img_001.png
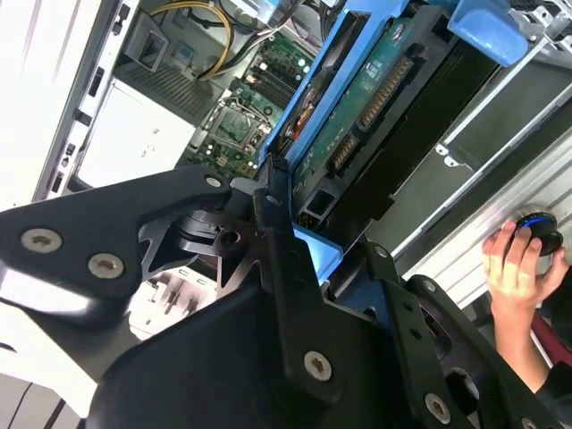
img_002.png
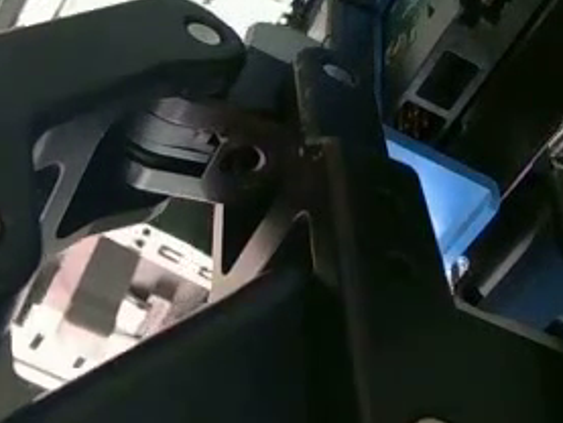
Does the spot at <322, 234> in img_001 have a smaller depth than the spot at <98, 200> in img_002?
no
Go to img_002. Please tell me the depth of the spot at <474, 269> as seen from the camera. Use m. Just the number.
0.13
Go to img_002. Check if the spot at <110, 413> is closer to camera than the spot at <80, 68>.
yes
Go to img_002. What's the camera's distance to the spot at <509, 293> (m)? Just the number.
0.12
